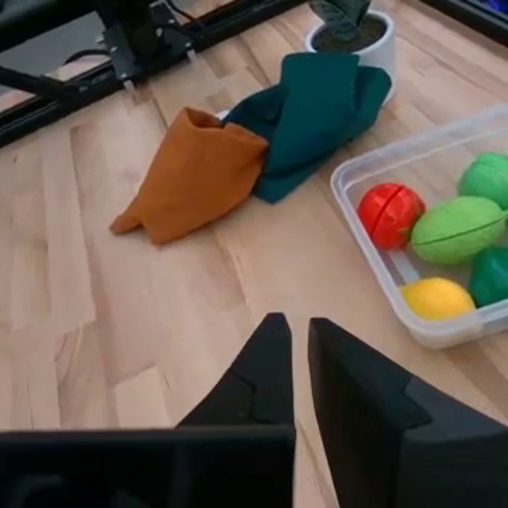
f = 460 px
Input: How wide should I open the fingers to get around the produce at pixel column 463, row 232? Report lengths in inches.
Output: roughly 1.8 in
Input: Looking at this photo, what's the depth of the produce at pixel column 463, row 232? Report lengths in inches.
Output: roughly 13.3 in
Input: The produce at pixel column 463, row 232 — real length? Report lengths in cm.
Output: roughly 6.8 cm
